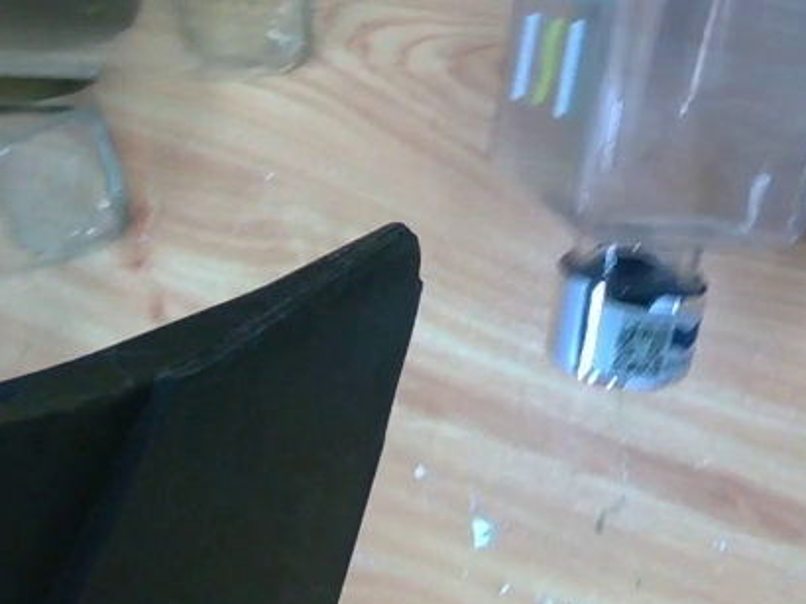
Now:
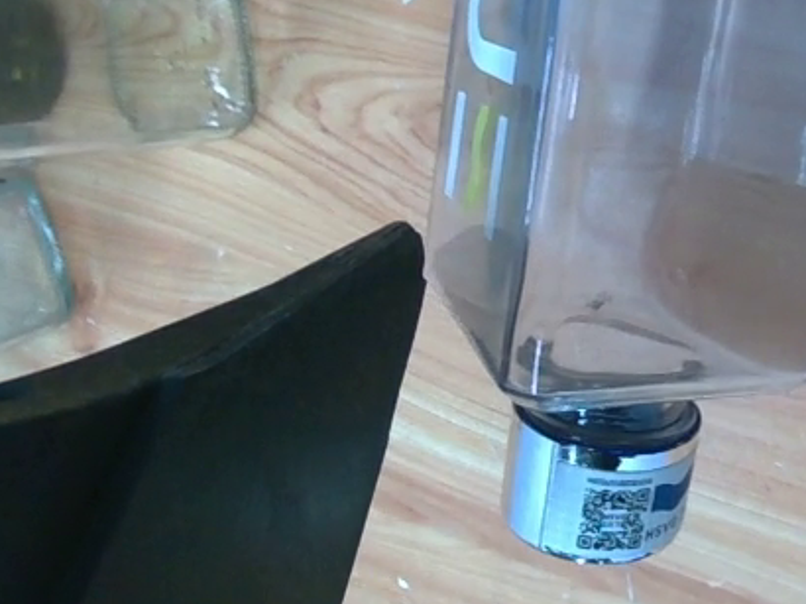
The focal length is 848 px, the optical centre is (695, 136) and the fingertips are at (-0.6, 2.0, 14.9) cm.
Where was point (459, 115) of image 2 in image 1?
[529, 30]
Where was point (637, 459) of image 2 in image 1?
[661, 300]
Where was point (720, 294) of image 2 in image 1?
[724, 182]
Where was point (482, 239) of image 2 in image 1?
[552, 120]
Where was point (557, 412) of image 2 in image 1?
[601, 257]
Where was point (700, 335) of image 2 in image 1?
[708, 211]
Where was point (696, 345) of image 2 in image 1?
[705, 217]
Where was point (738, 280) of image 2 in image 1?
[737, 174]
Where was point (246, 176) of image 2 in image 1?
[297, 108]
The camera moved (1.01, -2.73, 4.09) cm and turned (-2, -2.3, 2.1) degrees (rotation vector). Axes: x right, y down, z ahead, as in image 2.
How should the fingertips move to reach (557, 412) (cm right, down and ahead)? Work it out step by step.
Same point in image 1: (601, 257)
Lens distortion: small
With the camera's turn undone = (601, 257) rotated by (2, 2.3, -2.1) degrees = (640, 229)
Disparity in y = 229 - 412 = -183 px
Pixels from centre = 229 - 136 = 93 px
Depth = (focal length · move down - pixels from centre · move ahead) / disparity = (848 · (-2.73) - 93 · 4.09) / (-183) = (-2315.04 - 380.37) / (-183) = -2695.41 / (-183) = 14.7 cm
Right of the camera = (x - centre x) · depth / focal length = (557 - 695) · 14.7 / 848 = -2.4 cm
Down from the camera = (y - centre y) · depth / focal length = (412 - 136) · 14.7 / 848 = 4.8 cm
From the fingertips = (right, down, depth) - fingertips = (-2.4, 4.8, 14.7) - (-0.6, 2.0, 14.9) = (-1.8, 2.8, -0.2) cm
Would the fingertips close on that exact spot? maybe
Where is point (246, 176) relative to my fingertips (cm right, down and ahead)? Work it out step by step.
Same point in image 1: (297, 108)
Lens distortion: small
With the camera's turn undone = (297, 108) rotated by (2, 2.3, -2.1) degrees = (336, 93)
Disparity in x = 336 - 246 = 90 px
Pixels from centre = 336 - 695 = -359 px
Depth = (focal length · move right - pixels from centre · move ahead) / disparity = (848 · 1.01 - (-359) · 4.09) / 90 = (856.48 - (-1468.31)) / 90 = 2324.79 / 90 = 25.8 cm
Right of the camera = (x - centre x) · depth / focal length = (246 - 695) · 25.8 / 848 = -13.7 cm
Down from the camera = (y - centre y) · depth / focal length = (176 - 136) · 25.8 / 848 = 1.2 cm
From the fingertips = (right, down, depth) - fingertips = (-13.7, 1.2, 25.8) - (-0.6, 2.0, 14.9) = (-13.1, -0.8, 10.9) cm
Would the fingertips close on that exact spot? no
